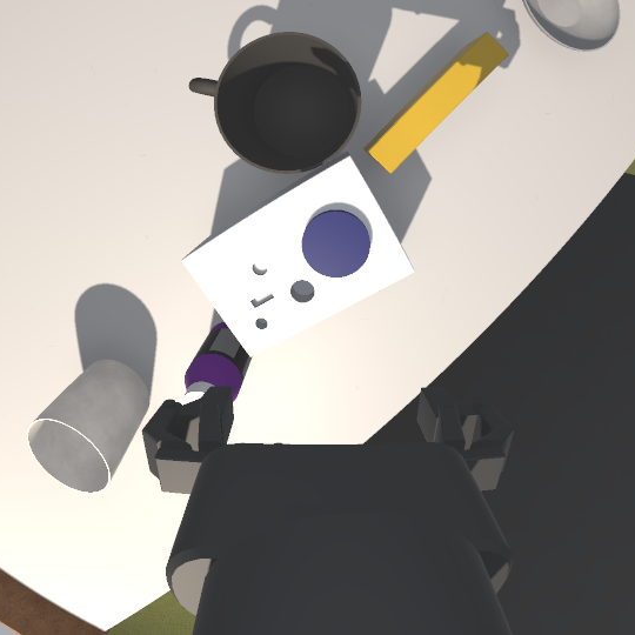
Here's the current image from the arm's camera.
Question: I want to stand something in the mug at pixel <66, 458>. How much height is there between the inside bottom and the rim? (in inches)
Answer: About 4 inches.

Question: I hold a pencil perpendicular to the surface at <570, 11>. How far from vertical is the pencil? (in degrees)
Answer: About 0 degrees.

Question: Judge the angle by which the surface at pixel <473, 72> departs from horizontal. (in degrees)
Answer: About 0 degrees.

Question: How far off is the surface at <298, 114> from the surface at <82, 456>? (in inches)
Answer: About 15 inches.

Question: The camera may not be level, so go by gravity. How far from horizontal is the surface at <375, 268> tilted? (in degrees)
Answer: About 0 degrees.

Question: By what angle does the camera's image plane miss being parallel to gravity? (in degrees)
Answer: About 65 degrees.

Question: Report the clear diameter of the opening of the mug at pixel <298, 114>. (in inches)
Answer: About 3 inches.

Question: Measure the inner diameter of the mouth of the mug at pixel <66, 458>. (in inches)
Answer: About 4 inches.

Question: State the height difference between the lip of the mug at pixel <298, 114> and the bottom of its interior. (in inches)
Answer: About 4 inches.

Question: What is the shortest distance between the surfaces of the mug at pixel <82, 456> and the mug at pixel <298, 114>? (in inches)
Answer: About 10 inches.

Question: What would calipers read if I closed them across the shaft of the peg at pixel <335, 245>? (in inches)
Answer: About 2 inches.

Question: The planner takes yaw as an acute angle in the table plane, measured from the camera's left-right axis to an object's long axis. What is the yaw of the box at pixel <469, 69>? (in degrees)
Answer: About 48 degrees.

